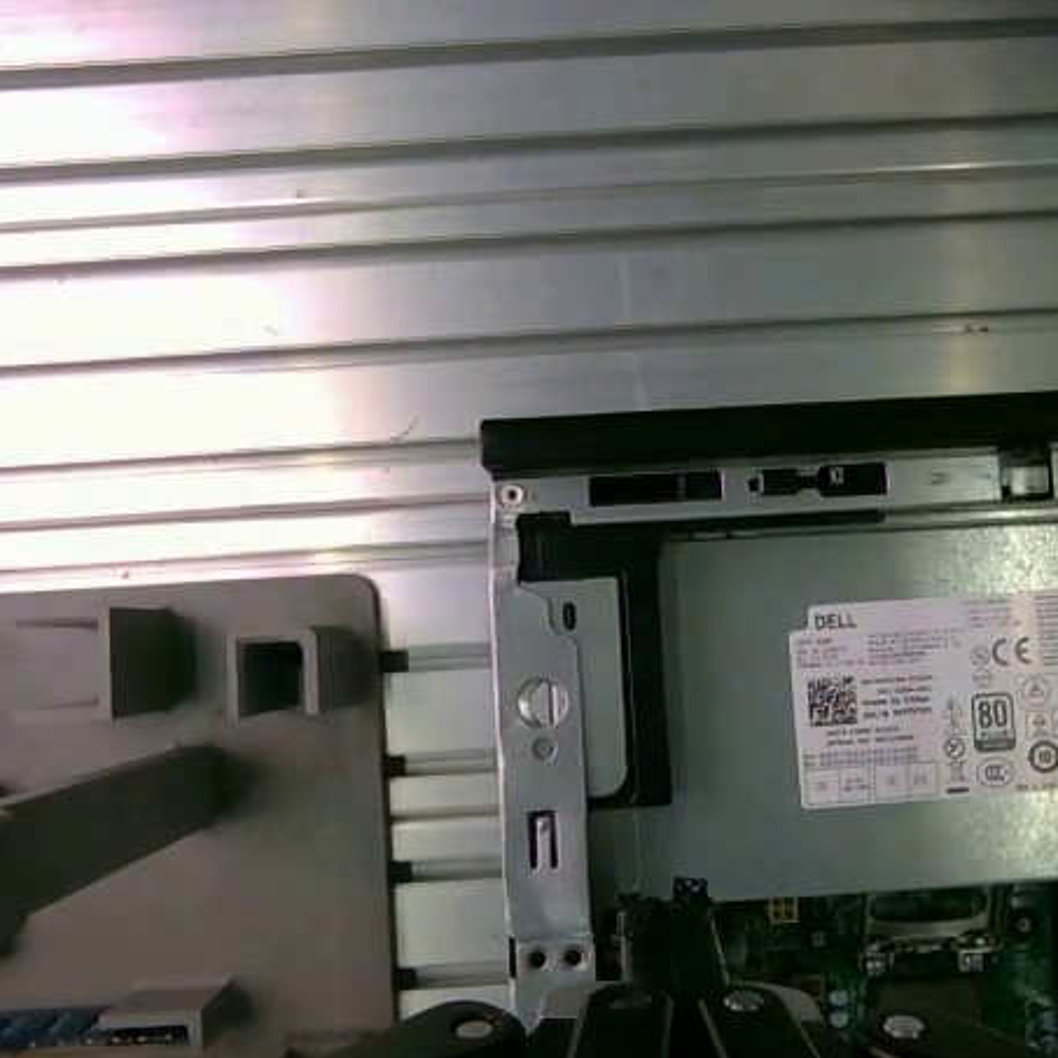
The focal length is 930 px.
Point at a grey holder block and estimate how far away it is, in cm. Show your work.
Position in the image: (143, 676)
Edges: (102, 608), (107, 718)
Size in pixels = sqrt((107 - 102)^2 + (718 - 608)^2) = 110 px
True size ≈ 3.7 cm
Distance = focal length * true size / size in pixels = 930 * 3.7 / 110 = 31.3 cm
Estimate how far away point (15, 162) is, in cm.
36.3
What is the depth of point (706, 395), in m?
0.359
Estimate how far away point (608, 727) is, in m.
0.183
